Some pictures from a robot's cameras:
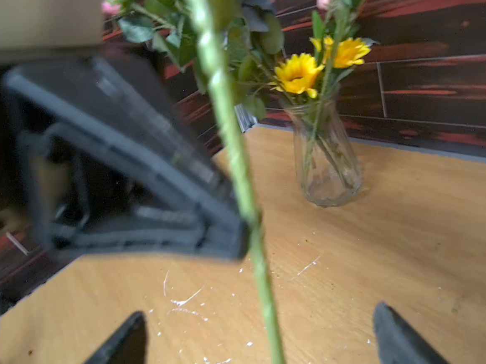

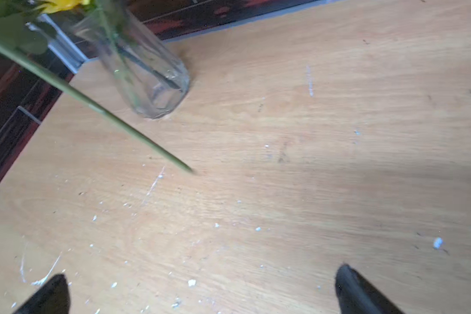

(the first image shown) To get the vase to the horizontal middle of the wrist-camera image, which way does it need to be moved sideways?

left

